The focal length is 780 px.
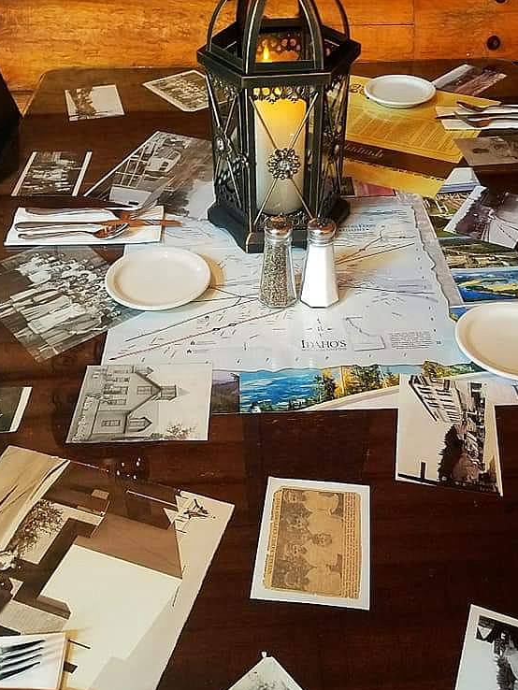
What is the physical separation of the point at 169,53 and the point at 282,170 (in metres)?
1.07

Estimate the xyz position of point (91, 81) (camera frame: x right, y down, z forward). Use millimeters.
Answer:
(-358, -563, 1670)

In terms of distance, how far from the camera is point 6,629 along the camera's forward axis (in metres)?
0.69

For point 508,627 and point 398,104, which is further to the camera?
point 398,104

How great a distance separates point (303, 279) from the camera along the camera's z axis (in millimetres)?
1061

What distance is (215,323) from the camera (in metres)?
1.03

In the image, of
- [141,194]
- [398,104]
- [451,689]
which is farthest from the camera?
[398,104]

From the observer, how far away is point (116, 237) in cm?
118

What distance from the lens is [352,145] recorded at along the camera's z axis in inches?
56.4

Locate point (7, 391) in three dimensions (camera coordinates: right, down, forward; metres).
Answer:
(-0.30, 0.05, 0.93)

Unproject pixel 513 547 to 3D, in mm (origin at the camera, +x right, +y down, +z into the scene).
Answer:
(248, 197, 750)

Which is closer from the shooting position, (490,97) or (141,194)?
(141,194)

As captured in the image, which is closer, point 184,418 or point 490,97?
point 184,418

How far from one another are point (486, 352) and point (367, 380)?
16 centimetres

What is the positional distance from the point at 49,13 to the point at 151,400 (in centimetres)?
143

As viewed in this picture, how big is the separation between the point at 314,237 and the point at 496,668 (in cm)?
56

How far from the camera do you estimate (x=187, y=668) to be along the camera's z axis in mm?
662

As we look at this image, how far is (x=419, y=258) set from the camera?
115 centimetres

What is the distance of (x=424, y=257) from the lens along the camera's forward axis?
1149mm

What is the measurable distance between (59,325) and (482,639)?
64cm

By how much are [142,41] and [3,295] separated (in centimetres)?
115

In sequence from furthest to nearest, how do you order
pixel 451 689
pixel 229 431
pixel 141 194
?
pixel 141 194 → pixel 229 431 → pixel 451 689

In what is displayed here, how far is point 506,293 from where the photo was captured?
1072 mm
